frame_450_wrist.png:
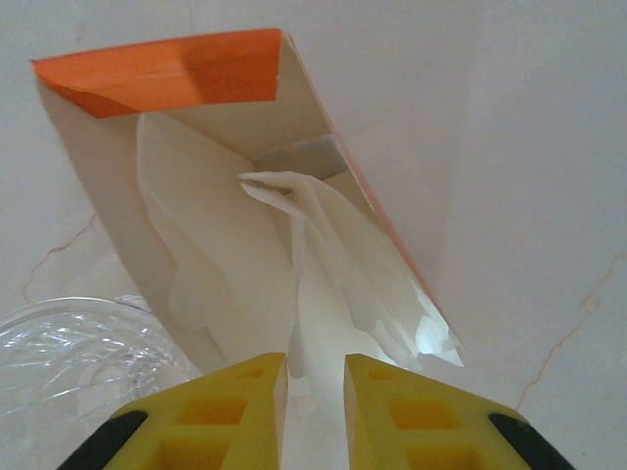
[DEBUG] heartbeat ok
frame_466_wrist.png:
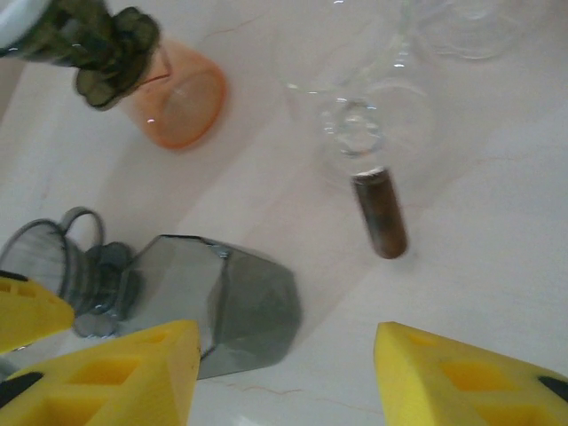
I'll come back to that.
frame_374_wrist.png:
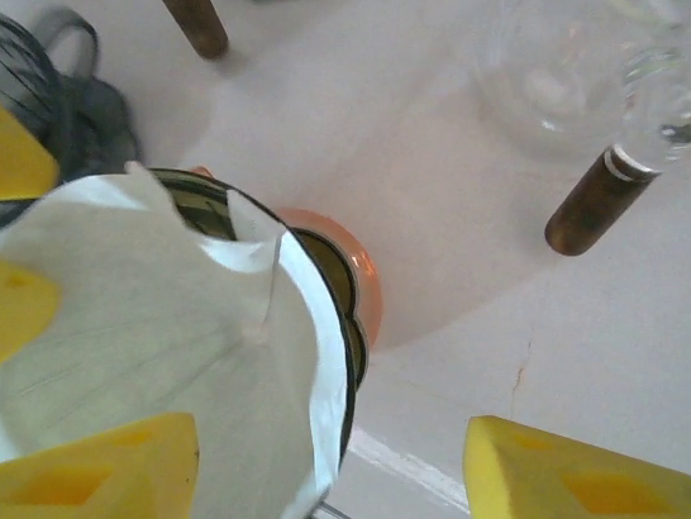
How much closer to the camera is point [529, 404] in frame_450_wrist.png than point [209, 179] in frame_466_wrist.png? 13.3cm.
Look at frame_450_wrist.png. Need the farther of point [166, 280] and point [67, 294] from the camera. Point [67, 294].
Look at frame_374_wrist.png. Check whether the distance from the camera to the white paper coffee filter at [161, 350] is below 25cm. Yep.
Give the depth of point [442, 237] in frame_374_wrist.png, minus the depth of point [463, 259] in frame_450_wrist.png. 7.3cm.
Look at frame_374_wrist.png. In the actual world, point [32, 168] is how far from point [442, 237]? 19.7cm.
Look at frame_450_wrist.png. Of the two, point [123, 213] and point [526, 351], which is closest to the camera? Point [123, 213].
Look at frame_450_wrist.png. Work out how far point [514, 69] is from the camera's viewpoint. 20.7cm.
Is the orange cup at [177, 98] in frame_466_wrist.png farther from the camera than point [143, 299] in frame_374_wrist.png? Yep.
